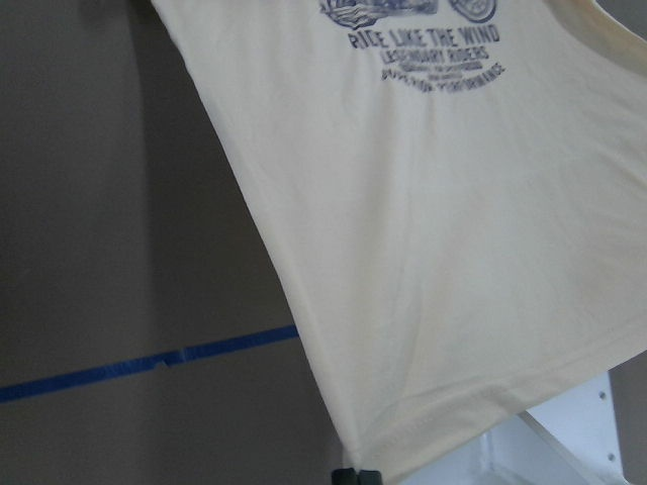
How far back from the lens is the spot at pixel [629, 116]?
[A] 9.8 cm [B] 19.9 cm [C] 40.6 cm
[C] 40.6 cm
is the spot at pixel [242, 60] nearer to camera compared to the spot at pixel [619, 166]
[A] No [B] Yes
[B] Yes
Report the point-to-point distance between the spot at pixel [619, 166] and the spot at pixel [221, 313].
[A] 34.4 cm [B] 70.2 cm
[A] 34.4 cm
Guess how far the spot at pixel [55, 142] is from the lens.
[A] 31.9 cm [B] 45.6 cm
[A] 31.9 cm
